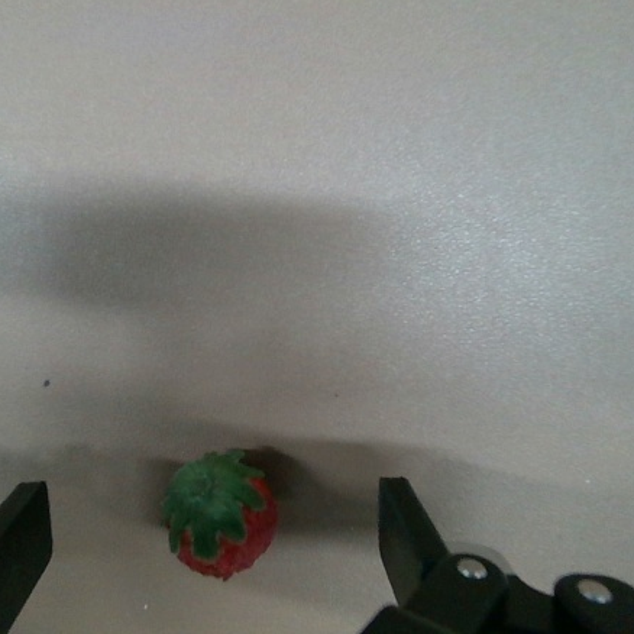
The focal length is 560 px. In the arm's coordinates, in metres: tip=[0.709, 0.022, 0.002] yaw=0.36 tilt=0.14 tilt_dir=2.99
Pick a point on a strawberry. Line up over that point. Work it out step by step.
Strawberry: pixel (217, 507)
Where the gripper would land: (215, 492)
Gap right in the image ≈ 0.004 m
Gap up in the image ≈ 0.005 m, after correcting for the viewing angle (in raw pixels, the point is below the landing spot)
Image right, in the arm's axes = (cos(yaw), sin(yaw)) = (cos(0.36), sin(0.36)) = (0.936, 0.352)
Image up, in the arm's axes = (-sin(yaw), cos(yaw)) = (-0.352, 0.936)
Move = gap right · image right + gap up · image up = 0.004 · (0.936, 0.352) + 0.005 · (-0.352, 0.936) = (0.002, 0.006) m
Goal = tip + move = (0.709, 0.022) + (0.002, 0.006) = (0.711, 0.028) m
Distance to move = √(0.002² + 0.006²) = 0.006 m
Lined up before the move (within 0.02 m)? 0.006 < 0.02, so yes
